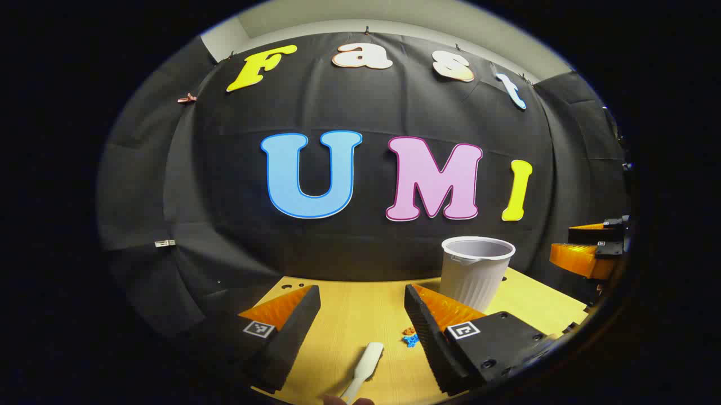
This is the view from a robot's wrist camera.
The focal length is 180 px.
How much distance lies between the spot at pixel 366,216 and the yellow tabletop located at 349,304, point to point? Round it. Reply in plain English.
=> Measured point to point, the spot at pixel 366,216 and the yellow tabletop located at 349,304 are 32 centimeters apart.
How much distance lies between the spot at pixel 474,281 and the spot at pixel 338,87, point to point? Round it. Reply in plain English.
=> Measured point to point, the spot at pixel 474,281 and the spot at pixel 338,87 are 71 centimeters apart.
How much distance lies between the spot at pixel 321,251 and the spot at pixel 444,193, point to point? Round it. Reply in plain English.
=> Measured point to point, the spot at pixel 321,251 and the spot at pixel 444,193 are 44 centimeters apart.
How much distance lies between the spot at pixel 497,202 and the spot at pixel 406,207, point to point? Round it. Reply in plain English.
=> Measured point to point, the spot at pixel 497,202 and the spot at pixel 406,207 are 37 centimeters apart.
